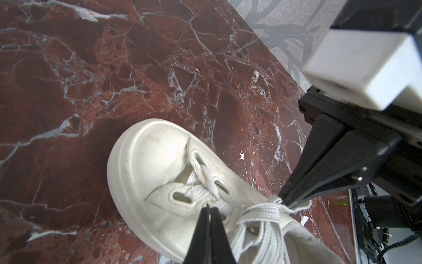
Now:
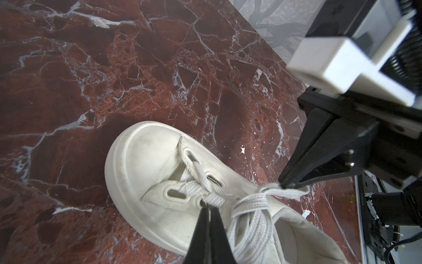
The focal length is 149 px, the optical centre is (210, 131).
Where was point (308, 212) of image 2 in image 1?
[306, 218]
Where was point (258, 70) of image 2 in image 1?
[255, 71]
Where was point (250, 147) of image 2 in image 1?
[249, 153]
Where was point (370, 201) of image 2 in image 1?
[362, 204]
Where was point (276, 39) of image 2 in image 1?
[273, 40]
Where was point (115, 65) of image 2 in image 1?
[104, 64]
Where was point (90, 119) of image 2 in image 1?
[75, 126]
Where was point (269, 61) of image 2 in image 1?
[266, 62]
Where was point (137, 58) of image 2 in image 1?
[129, 56]
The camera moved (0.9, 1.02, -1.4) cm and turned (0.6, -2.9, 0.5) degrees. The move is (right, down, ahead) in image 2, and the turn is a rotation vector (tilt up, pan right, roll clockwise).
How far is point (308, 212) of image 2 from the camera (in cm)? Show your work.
In image 1: (306, 218)
Lens distortion: small, but non-square pixels can throw off triangulation
Depth by eye ≈ 27.1 cm
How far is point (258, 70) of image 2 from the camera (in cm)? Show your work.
In image 1: (255, 71)
Lens distortion: small
With the camera's turn undone = (255, 71) rotated by (-0.6, 2.9, -0.5) degrees = (263, 71)
Shift in x = 263 - 258 = 5 px, too small to triangulate
Depth by eye ≈ 39.8 cm
